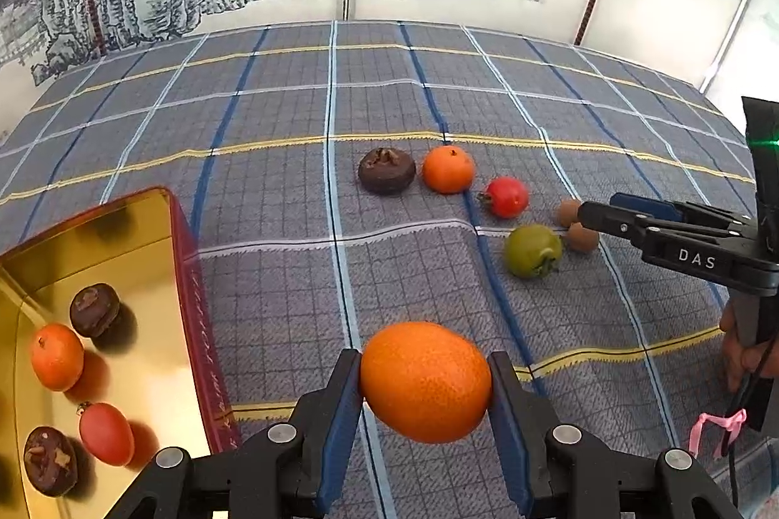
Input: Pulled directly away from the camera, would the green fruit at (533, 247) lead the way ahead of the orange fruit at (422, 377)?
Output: Yes
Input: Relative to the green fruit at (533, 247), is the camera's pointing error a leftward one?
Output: Yes
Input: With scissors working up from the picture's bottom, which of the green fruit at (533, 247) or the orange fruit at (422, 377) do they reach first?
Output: The orange fruit
